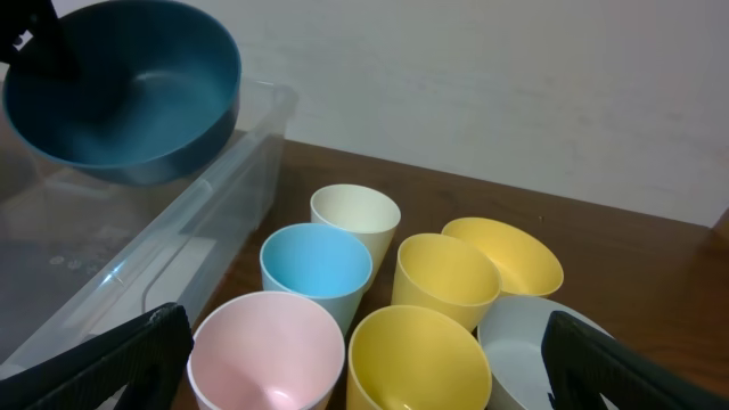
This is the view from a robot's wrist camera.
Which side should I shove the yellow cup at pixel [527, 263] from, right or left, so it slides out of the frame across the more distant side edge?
right
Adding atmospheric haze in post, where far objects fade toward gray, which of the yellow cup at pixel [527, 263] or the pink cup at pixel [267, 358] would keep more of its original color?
the pink cup
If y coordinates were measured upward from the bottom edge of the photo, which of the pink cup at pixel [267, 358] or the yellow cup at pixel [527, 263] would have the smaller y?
the pink cup
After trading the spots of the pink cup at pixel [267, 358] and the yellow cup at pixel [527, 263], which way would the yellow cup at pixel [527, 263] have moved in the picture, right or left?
left
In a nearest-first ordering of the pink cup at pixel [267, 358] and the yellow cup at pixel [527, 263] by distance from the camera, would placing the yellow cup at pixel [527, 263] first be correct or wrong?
wrong
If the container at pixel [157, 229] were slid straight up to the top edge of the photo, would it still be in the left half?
yes
